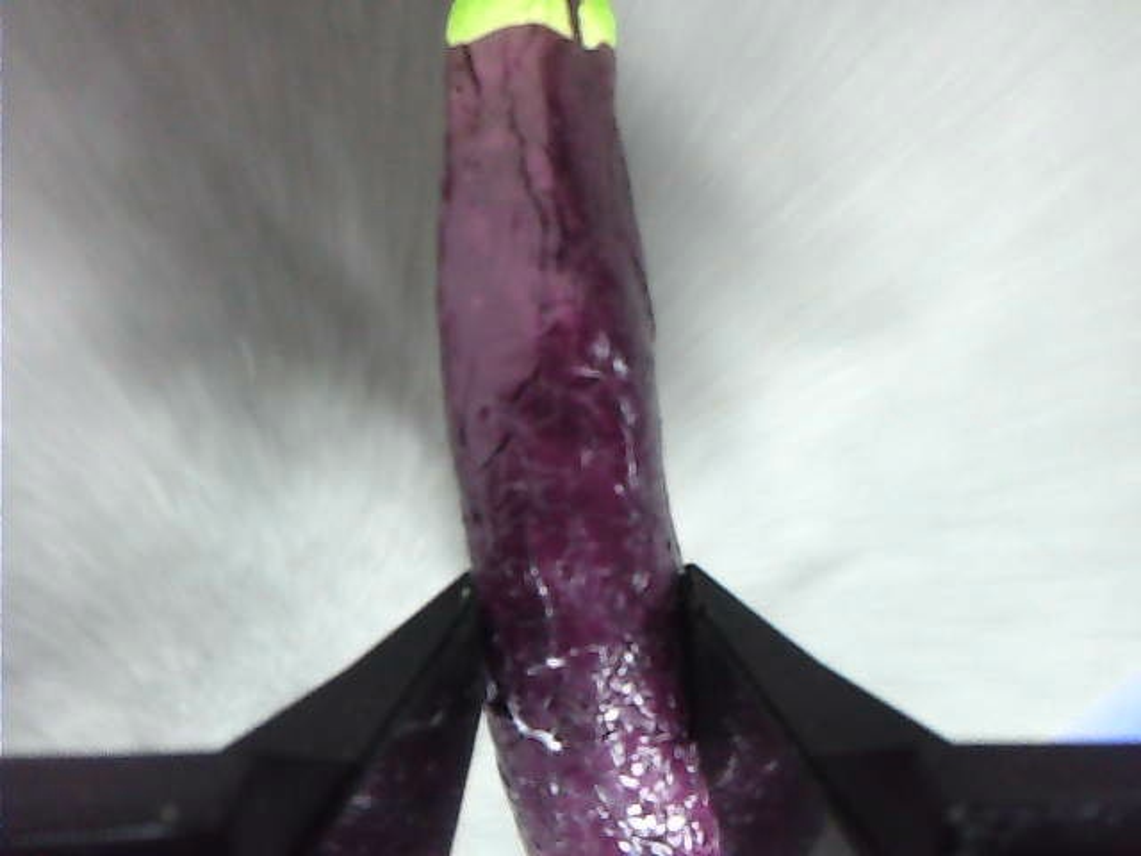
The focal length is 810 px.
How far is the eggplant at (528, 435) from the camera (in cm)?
10.9
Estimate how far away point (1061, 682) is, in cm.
19.7
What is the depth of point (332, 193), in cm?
15.8
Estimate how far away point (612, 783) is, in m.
0.11
